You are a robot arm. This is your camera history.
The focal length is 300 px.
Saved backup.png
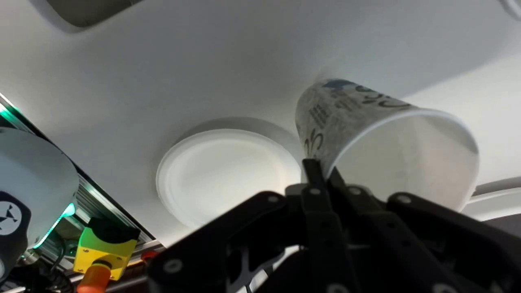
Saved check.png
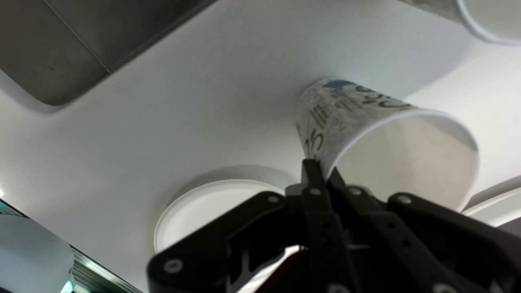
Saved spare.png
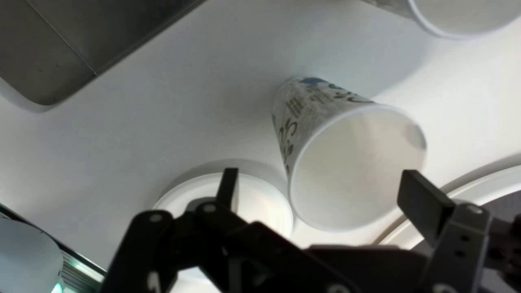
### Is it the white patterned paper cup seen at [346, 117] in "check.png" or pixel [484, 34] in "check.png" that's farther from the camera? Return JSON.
{"estimate": "white patterned paper cup seen at [346, 117] in \"check.png\""}

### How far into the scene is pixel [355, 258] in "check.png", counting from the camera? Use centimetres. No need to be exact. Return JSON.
{"estimate_cm": 9}

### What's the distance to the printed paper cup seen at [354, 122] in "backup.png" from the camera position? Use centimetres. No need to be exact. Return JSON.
{"estimate_cm": 15}

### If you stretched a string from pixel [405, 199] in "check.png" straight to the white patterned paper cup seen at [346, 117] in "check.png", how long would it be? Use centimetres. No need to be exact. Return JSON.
{"estimate_cm": 6}

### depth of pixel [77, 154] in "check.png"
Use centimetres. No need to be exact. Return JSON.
{"estimate_cm": 24}

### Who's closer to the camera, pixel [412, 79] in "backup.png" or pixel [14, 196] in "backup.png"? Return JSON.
{"estimate": "pixel [412, 79] in \"backup.png\""}

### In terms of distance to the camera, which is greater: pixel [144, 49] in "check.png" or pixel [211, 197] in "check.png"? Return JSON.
{"estimate": "pixel [211, 197] in \"check.png\""}

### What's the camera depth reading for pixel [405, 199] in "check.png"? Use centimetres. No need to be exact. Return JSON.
{"estimate_cm": 12}

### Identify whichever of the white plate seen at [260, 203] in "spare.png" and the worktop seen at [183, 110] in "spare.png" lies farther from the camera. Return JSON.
{"estimate": "white plate"}

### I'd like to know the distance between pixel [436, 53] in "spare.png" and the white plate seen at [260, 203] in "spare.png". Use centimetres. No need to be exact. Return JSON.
{"estimate_cm": 22}

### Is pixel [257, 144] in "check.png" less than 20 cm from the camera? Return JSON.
{"estimate": false}

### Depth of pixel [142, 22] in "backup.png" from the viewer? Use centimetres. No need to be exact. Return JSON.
{"estimate_cm": 22}

